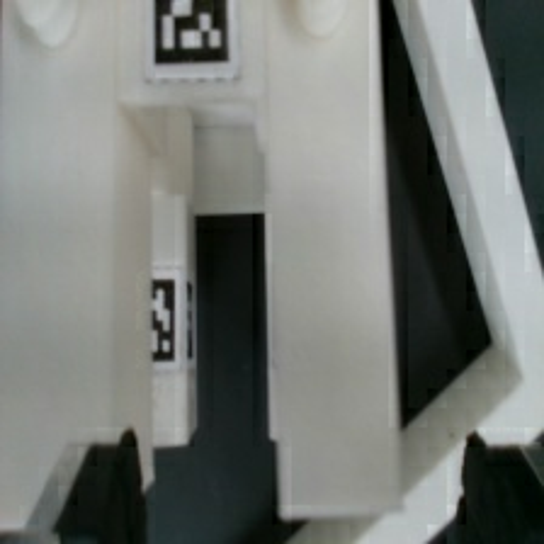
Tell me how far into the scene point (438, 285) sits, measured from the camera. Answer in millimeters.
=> 216 millimeters
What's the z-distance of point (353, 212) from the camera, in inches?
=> 3.6 inches
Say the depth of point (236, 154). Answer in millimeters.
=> 198 millimeters
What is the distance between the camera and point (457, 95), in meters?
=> 0.177 meters
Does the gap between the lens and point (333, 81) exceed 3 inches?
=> yes
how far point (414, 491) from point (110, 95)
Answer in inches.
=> 7.0 inches
